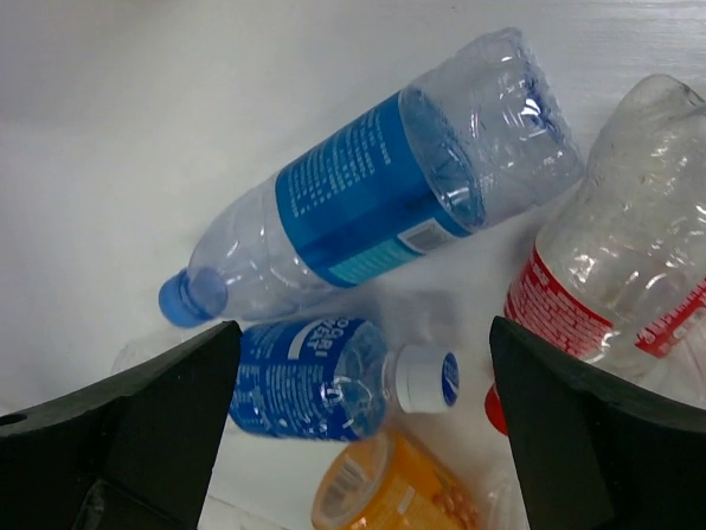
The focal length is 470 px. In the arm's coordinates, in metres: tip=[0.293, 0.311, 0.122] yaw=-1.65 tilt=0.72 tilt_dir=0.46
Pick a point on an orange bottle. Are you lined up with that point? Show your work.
Orange bottle: pixel (387, 498)
Where the gripper would land if lowered vertically: (450, 261)
Gap right in the image ≈ -0.010 m
Gap up in the image ≈ -0.101 m
Image right, in the arm's axes = (cos(yaw), sin(yaw)) = (cos(-1.65), sin(-1.65)) = (-0.079, -0.997)
Image up, in the arm's axes = (-sin(yaw), cos(yaw)) = (0.997, -0.079)
Move = gap right × image right + gap up × image up = -0.010 × (-0.079, -0.997) + (-0.101) × (0.997, -0.079) = (-0.100, 0.018) m
Goal = tip + move = (0.293, 0.311) + (-0.100, 0.018) = (0.193, 0.329) m
Distance to move = √((-0.100)² + 0.018²) = 0.102 m
Lined up (within 0.02 m)? 0.102 ≥ 0.02, so no
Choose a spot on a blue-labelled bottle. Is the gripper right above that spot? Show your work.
Blue-labelled bottle: pixel (316, 380)
Where the gripper would land if lowered vertically: (450, 261)
Gap right in the image ≈ -0.045 m
Gap up in the image ≈ -0.048 m
Image right, in the arm's axes = (cos(yaw), sin(yaw)) = (cos(-1.65), sin(-1.65)) = (-0.079, -0.997)
Image up, in the arm's axes = (-sin(yaw), cos(yaw)) = (0.997, -0.079)
Move = gap right × image right + gap up × image up = -0.045 × (-0.079, -0.997) + (-0.048) × (0.997, -0.079) = (-0.044, 0.049) m
Goal = tip + move = (0.293, 0.311) + (-0.044, 0.049) = (0.249, 0.360) m
Distance to move = √((-0.044)² + 0.049²) = 0.066 m
Lined up (within 0.02 m)? 0.066 ≥ 0.02, so no
